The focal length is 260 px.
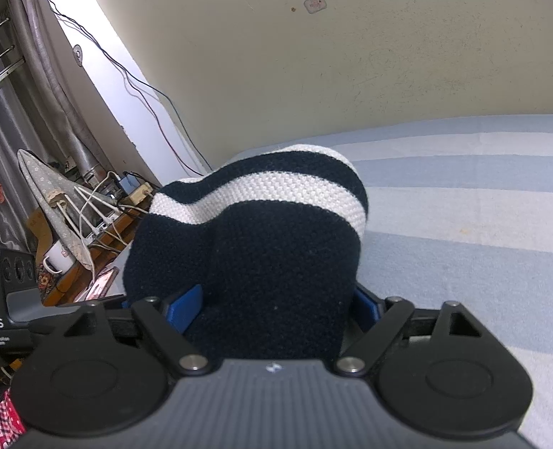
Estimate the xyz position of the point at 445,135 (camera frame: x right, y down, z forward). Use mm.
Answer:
(214, -113, 276)

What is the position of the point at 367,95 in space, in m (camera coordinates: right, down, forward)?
(0.149, -0.213, 0.386)

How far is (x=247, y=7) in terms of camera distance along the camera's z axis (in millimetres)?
375

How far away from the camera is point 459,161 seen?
0.22 metres

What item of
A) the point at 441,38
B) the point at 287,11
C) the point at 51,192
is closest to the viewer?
the point at 441,38

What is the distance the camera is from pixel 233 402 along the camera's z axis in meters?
0.05

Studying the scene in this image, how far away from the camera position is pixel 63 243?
0.74 meters

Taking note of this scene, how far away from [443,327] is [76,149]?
4.222 feet

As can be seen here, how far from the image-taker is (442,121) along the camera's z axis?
31.6cm

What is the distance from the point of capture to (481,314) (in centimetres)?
10.6

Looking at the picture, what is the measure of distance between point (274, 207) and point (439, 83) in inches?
13.68

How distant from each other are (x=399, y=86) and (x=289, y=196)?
1.127ft

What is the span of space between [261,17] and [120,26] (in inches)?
24.19

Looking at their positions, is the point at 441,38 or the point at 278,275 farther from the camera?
the point at 441,38

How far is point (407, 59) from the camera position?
0.30 m

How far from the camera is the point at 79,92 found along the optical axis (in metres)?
0.73

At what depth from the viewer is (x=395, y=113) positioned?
37.5 cm

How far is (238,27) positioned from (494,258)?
550mm

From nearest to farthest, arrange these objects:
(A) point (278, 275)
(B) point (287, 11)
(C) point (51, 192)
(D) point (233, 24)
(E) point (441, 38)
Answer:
(A) point (278, 275) → (E) point (441, 38) → (B) point (287, 11) → (D) point (233, 24) → (C) point (51, 192)

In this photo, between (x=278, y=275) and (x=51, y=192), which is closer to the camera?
(x=278, y=275)

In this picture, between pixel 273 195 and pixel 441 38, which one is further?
pixel 441 38

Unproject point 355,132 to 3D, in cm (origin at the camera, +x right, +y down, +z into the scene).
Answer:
(13.9, -16.2, 43.7)

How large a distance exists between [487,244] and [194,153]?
0.87 m
